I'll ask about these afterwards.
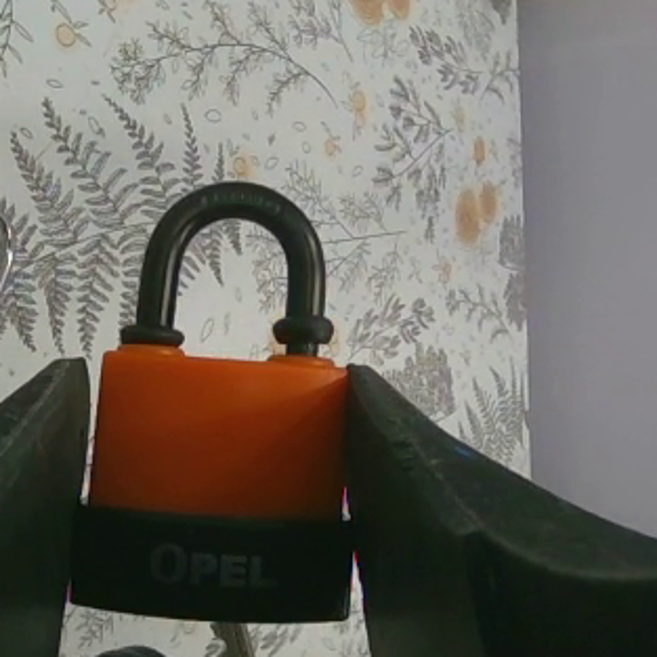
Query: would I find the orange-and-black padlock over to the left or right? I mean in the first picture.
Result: left
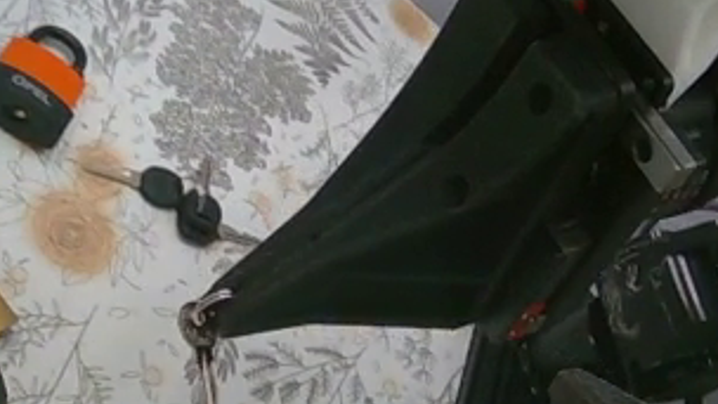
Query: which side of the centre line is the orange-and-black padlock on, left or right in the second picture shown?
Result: left
